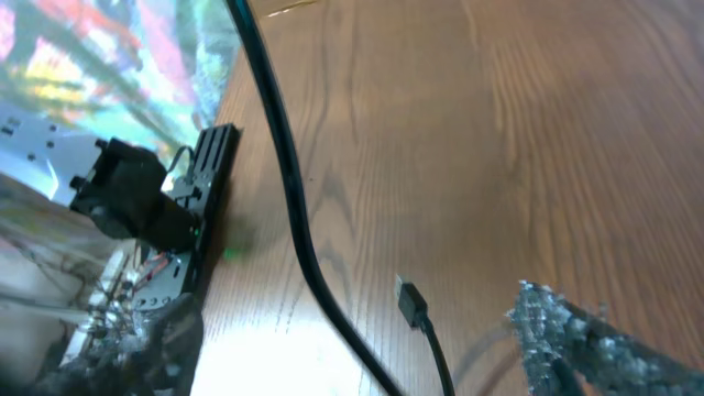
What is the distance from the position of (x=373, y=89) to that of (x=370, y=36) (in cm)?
14.3

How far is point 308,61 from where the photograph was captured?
0.645 metres

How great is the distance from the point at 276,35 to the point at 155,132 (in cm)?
62.5

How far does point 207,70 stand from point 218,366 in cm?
78.7

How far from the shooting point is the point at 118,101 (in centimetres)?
103.0

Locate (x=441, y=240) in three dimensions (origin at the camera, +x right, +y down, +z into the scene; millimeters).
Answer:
(99, 47, 381)

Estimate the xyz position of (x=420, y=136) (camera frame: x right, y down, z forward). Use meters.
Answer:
(0.094, -0.078, 0.467)

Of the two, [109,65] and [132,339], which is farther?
[109,65]

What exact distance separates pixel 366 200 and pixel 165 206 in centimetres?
23.8

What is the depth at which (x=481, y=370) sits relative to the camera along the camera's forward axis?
0.305 metres

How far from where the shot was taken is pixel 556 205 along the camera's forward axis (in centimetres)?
36.4

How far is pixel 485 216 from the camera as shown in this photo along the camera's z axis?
0.380 meters

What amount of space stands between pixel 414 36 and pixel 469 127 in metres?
0.227

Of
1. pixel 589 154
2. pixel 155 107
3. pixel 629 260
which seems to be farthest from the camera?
pixel 155 107

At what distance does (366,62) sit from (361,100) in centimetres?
9.2

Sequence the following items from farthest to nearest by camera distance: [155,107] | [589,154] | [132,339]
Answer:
[155,107] > [589,154] > [132,339]

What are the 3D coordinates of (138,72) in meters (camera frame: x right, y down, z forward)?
(-0.560, -0.331, 0.942)

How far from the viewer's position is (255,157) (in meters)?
0.544

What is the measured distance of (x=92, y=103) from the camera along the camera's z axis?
1037mm

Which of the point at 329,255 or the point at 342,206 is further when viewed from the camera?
the point at 342,206

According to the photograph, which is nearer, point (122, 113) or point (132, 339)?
point (132, 339)

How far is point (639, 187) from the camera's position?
347 mm

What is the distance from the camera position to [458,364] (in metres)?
0.313
